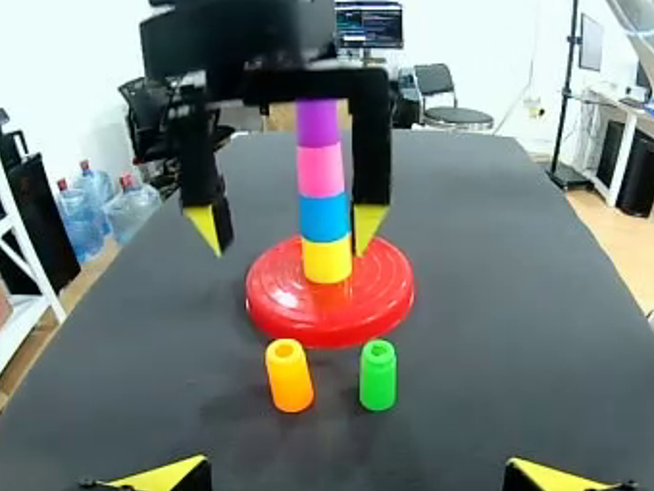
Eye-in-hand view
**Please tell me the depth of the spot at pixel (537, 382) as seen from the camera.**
Looks like 0.29 meters.

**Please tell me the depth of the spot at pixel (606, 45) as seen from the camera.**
Looks like 2.52 meters.

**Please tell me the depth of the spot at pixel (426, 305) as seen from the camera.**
Looks like 0.39 meters.

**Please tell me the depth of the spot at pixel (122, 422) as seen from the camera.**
Looks like 0.29 meters.

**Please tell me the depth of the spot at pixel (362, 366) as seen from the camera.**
Looks like 0.28 meters.

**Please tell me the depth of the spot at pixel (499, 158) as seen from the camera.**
Looks like 0.76 meters.

